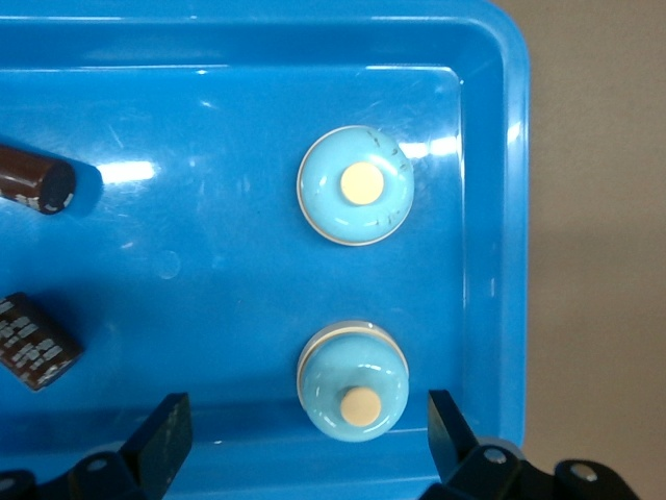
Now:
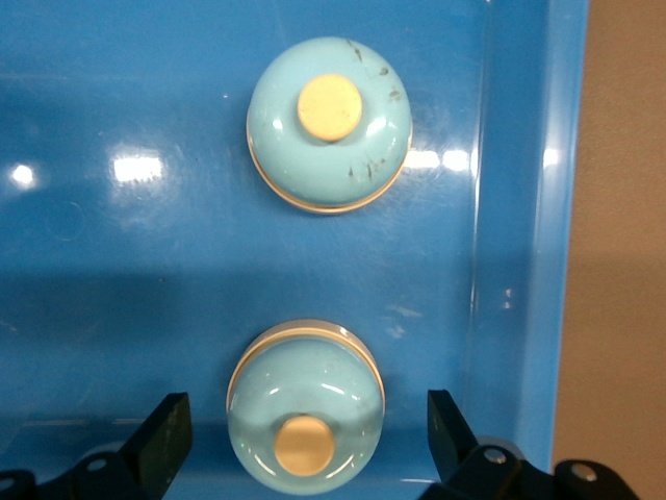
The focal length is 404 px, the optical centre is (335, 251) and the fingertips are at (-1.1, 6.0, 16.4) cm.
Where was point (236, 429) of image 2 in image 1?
[309, 401]
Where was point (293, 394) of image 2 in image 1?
[348, 374]
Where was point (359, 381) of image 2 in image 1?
[390, 361]
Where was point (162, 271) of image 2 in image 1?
[239, 294]
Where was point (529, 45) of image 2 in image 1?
[492, 116]
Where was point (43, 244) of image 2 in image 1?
[150, 281]
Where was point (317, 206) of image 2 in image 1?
[353, 242]
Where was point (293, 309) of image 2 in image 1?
[337, 314]
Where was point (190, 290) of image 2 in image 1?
[262, 306]
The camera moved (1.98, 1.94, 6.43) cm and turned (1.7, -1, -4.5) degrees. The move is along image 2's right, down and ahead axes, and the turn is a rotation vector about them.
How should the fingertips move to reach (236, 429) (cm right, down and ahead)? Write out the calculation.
Same point in image 1: (309, 401)
Lens distortion: small
Without the rotation = (309, 401) rotated by (-1.7, 1, 4.5) degrees = (304, 412)
Disparity in x = 304 - 236 = 68 px
Pixels from centre = 304 - 335 = -31 px
Depth = (focal length * move right - pixels from centre * move ahead) / disparity = (404 * 1.98 - (-31) * 6.43) / 68 = (799.92 - (-199.33)) / 68 = 999.25 / 68 = 14.7 cm
Right of the camera = (x - centre x) * depth / focal length = (236 - 335) * 14.7 / 404 = -3.6 cm
Down from the camera = (y - centre y) * depth / focal length = (429 - 251) * 14.7 / 404 = 6.5 cm
From the fingertips = (right, down, depth) - fingertips = (-3.6, 6.5, 14.7) - (-1.1, 6.0, 16.4) = (-2.5, 0.5, -1.7) cm
Between the fingers? maybe
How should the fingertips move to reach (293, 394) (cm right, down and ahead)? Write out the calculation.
Same point in image 1: (348, 374)
Lens distortion: small
Without the rotation = (348, 374) rotated by (-1.7, 1, 4.5) degrees = (345, 388)
Disparity in x = 345 - 293 = 52 px
Pixels from centre = 345 - 335 = 10 px
Depth = (focal length * move right - pixels from centre * move ahead) / disparity = (404 * 1.98 - 10 * 6.43) / 52 = (799.92 - 64.3) / 52 = 735.62 / 52 = 14.1 cm
Right of the camera = (x - centre x) * depth / focal length = (293 - 335) * 14.1 / 404 = -1.5 cm
Down from the camera = (y - centre y) * depth / focal length = (394 - 251) * 14.1 / 404 = 5.0 cm
From the fingertips = (right, down, depth) - fingertips = (-1.5, 5.0, 14.1) - (-1.1, 6.0, 16.4) = (-0.4, -1.0, -2.3) cm
Between the fingers? maybe
